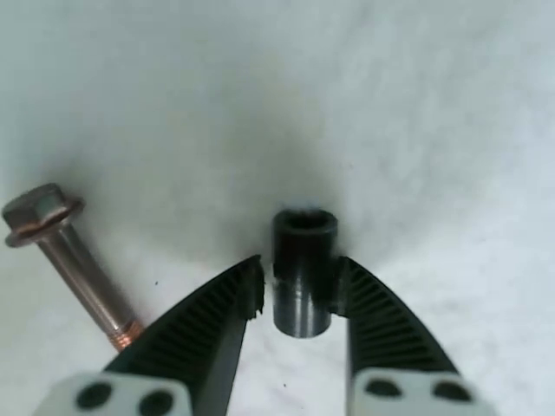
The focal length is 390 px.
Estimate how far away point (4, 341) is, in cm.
12.6
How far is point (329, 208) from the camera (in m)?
0.12
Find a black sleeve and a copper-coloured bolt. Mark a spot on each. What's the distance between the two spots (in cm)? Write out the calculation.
Black sleeve: pixel (305, 290), depth ≈ 10.9 cm
Copper-coloured bolt: pixel (76, 261), depth ≈ 10.8 cm
Difference across the image ≈ 6.3 cm
Depth difference = 10.9 - 10.8 = 0.1 cm
Straight-line distance = √(difference across the image² + depth difference²) = √(6.3² + 0.1²) = 6.3 cm
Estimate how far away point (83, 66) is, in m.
0.10
